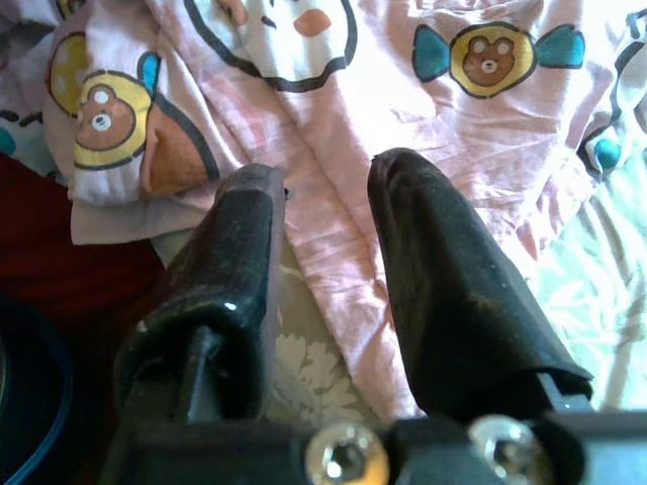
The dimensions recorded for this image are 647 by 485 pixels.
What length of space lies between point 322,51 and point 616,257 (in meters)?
0.305

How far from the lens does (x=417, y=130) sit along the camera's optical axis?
35.0 cm

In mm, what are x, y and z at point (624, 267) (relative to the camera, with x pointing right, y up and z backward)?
(258, -24, -338)

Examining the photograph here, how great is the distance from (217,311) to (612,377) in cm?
33.9

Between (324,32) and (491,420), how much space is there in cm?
34.4

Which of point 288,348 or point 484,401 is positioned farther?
point 288,348

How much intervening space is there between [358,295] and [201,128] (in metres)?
0.180

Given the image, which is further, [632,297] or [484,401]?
[632,297]

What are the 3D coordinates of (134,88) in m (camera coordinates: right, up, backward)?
(-0.143, 0.116, -0.310)

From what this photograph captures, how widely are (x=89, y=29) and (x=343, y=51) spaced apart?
20.1 centimetres

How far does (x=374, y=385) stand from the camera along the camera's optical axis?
0.942 feet

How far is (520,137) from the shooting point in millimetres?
331

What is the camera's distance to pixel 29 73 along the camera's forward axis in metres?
0.379

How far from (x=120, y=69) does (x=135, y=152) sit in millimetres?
64

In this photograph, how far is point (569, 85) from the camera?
0.331 m

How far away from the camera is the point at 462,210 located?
75 millimetres

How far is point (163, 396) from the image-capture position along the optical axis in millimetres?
69

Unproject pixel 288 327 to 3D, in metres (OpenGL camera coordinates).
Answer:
(-0.026, -0.074, -0.335)

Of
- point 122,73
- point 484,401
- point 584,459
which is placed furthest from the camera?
point 122,73

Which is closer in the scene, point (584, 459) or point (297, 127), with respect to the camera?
point (584, 459)

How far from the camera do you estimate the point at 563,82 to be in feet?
1.089

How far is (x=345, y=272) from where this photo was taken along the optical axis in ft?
1.029

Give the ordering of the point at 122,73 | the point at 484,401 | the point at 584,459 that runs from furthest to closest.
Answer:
1. the point at 122,73
2. the point at 484,401
3. the point at 584,459
